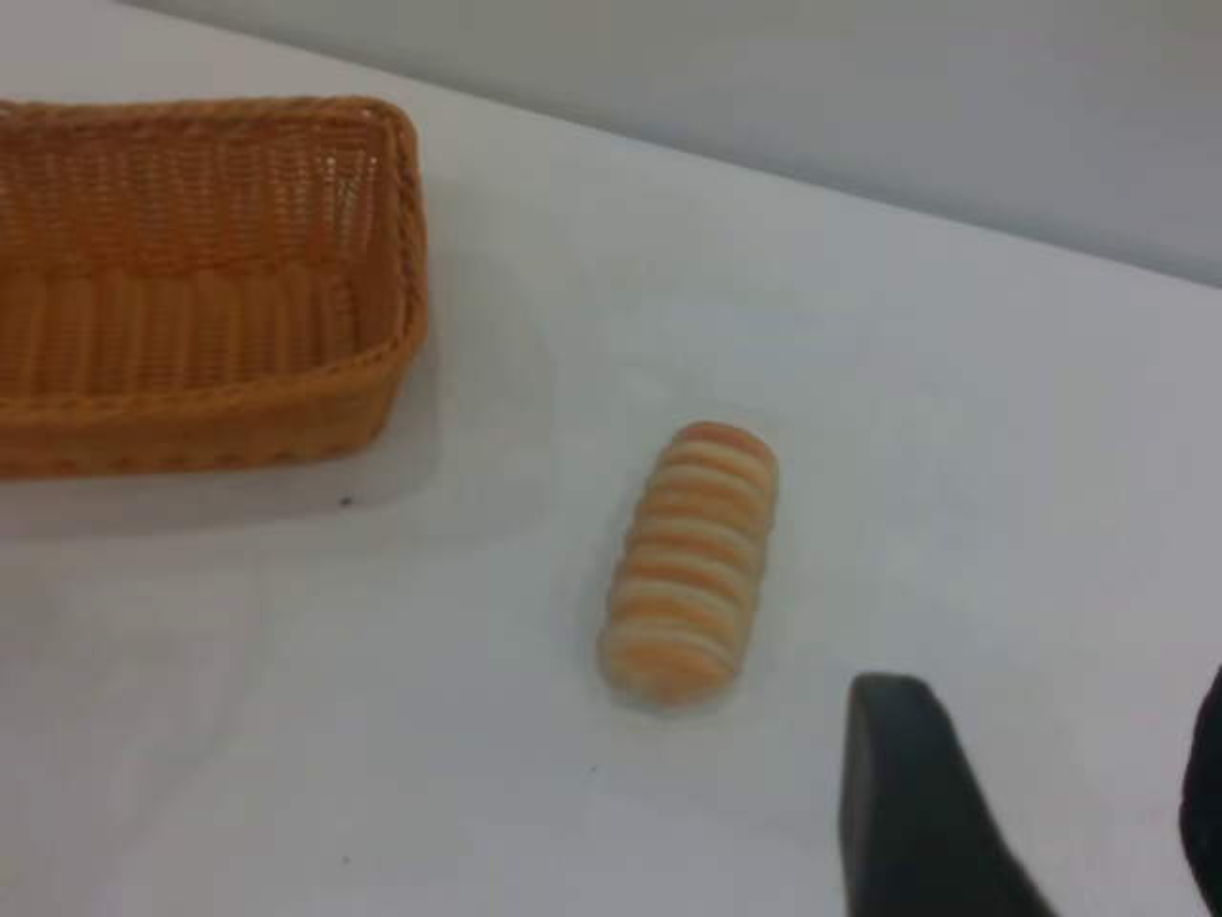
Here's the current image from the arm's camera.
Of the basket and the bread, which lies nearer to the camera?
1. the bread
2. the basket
1
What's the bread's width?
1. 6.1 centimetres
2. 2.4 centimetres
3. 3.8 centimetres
1
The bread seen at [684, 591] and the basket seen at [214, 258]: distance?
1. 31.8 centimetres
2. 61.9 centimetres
1
